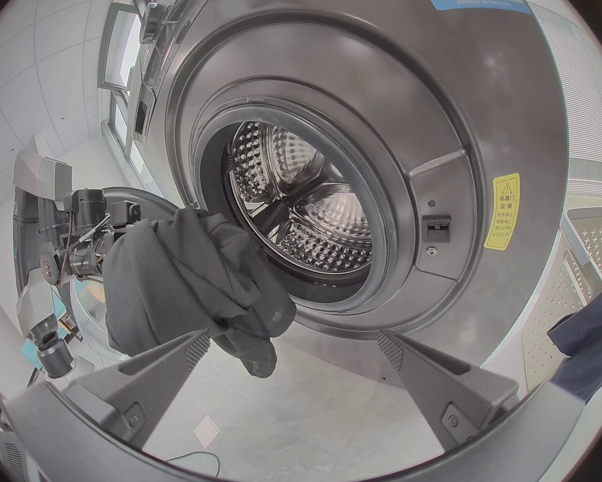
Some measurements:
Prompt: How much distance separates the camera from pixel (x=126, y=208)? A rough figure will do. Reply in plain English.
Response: It's roughly 16 cm from the lens.

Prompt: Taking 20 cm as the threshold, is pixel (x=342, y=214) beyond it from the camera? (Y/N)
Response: Y

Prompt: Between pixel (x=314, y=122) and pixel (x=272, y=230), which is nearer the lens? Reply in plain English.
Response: Pixel (x=314, y=122) is nearer the lens.

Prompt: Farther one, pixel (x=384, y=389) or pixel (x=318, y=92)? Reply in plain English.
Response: My answer is pixel (x=384, y=389).

